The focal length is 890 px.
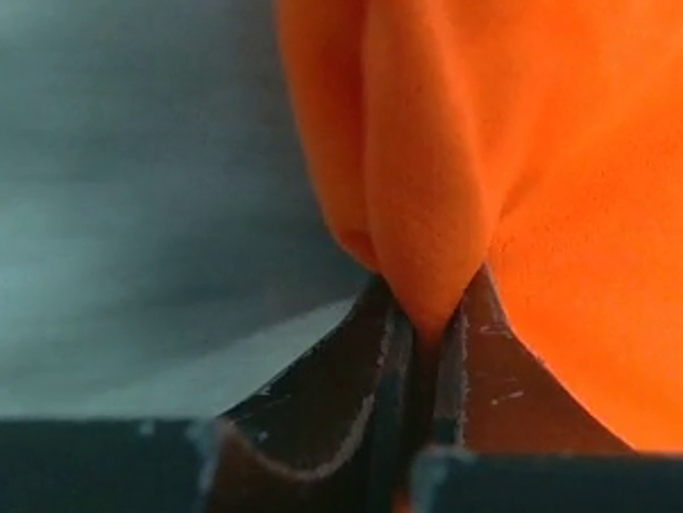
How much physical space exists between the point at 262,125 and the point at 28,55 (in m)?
0.032

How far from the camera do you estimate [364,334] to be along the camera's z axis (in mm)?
107

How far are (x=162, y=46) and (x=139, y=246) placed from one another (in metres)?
0.030

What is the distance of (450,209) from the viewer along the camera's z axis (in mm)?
128

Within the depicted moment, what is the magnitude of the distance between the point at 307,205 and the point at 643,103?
0.057m

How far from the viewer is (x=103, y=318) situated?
0.135 meters

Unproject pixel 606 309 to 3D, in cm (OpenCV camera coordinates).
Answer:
(5.0, 1.0, 16.6)

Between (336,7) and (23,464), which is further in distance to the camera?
(336,7)

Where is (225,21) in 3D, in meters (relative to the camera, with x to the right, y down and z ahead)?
(-0.015, -0.030, 0.115)

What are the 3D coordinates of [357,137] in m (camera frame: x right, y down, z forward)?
(0.002, -0.017, 0.126)

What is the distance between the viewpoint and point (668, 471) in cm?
3.2

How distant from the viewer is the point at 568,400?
0.283 ft

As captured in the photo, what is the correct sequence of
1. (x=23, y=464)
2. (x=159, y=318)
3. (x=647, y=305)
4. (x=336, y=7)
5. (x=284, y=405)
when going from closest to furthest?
(x=23, y=464) < (x=284, y=405) < (x=336, y=7) < (x=159, y=318) < (x=647, y=305)

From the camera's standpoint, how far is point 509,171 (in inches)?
5.28

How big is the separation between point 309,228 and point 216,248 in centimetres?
1.5

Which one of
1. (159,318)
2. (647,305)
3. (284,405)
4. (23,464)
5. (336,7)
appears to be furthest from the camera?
(647,305)

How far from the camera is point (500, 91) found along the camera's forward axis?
126 millimetres

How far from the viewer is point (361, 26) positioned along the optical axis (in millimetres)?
117

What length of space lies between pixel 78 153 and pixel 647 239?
0.100 m

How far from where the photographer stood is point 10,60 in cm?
10.8

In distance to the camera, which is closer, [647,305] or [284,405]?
[284,405]

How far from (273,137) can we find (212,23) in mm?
20

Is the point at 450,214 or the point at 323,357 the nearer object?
the point at 323,357
